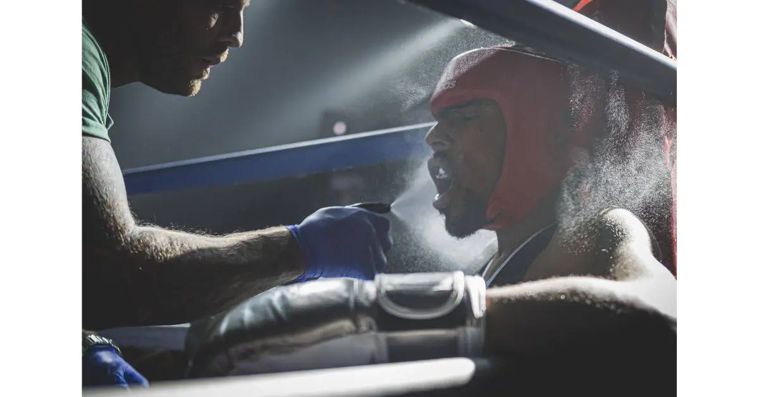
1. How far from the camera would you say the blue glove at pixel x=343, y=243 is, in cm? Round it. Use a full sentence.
Looking through the camera, the blue glove at pixel x=343, y=243 is about 73 cm away.
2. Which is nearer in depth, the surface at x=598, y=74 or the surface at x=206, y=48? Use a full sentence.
Between the surface at x=598, y=74 and the surface at x=206, y=48, the one more in the foreground is the surface at x=206, y=48.
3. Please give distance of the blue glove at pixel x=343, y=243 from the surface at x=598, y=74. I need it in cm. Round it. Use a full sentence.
The real-world distance between the blue glove at pixel x=343, y=243 and the surface at x=598, y=74 is approximately 39 cm.
